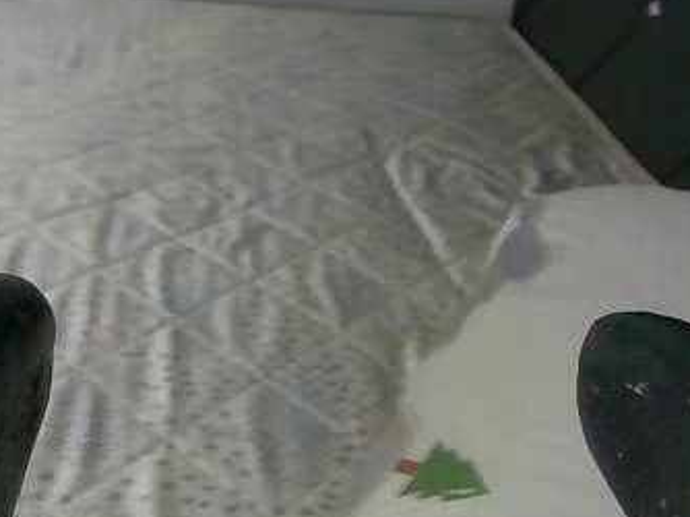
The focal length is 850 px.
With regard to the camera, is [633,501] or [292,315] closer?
[633,501]

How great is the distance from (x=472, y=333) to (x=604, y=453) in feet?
1.475

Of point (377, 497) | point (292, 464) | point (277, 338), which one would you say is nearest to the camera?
point (377, 497)

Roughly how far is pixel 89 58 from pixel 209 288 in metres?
0.528

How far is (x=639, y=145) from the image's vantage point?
107.7 cm

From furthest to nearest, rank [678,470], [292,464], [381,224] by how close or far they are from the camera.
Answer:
[381,224] → [292,464] → [678,470]

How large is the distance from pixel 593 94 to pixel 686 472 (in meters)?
1.169

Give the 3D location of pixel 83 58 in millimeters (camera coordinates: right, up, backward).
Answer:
(-350, 267, -1105)

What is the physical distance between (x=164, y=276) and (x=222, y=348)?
0.107 metres

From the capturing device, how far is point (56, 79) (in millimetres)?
1043

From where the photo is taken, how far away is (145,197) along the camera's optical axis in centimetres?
83.8

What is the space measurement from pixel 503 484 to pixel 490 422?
1.80 inches

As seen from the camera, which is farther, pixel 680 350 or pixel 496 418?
pixel 496 418

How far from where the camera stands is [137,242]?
772 millimetres

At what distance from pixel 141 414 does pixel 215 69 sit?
0.666m

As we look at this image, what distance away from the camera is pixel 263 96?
1.093m

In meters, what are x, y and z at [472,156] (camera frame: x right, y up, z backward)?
(0.151, 0.122, -1.037)

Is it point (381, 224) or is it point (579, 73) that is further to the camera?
point (579, 73)

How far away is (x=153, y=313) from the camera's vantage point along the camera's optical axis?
0.688 m

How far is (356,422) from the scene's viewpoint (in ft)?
2.047

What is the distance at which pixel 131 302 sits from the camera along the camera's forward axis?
696 millimetres

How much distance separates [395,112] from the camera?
1.111m

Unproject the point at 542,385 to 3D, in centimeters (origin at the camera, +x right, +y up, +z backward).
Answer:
(10.7, -7.0, -47.4)
